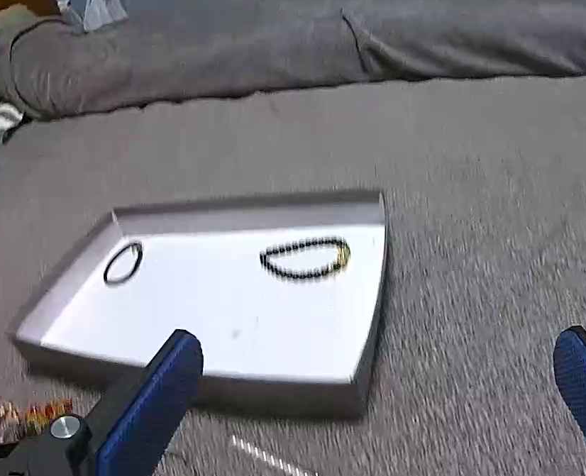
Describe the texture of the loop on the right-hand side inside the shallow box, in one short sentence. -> It is beaded, made of small dark round beads with a gold-coloured part at one end.
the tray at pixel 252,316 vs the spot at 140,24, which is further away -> spot at 140,24
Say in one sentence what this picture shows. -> A shallow box with a white inside sits on a grey fabric surface, holding a dark plain loop and a dark beaded loop, with blue and black gripper fingers at the edges of the view.
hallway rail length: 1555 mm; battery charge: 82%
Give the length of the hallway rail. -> 1555 mm
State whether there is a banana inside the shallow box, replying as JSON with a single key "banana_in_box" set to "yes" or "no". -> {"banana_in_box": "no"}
